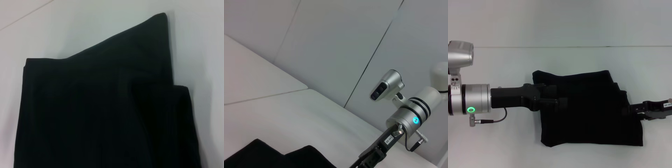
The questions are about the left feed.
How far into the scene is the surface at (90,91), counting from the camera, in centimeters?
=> Around 30.1 centimeters.
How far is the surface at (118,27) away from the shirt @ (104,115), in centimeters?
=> Around 13.1 centimeters.
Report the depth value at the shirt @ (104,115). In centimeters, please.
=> Around 27.8 centimeters.
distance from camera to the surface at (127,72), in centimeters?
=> Around 26.6 centimeters.
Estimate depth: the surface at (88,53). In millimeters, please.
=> Around 332 millimeters.
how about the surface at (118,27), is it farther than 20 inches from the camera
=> No.
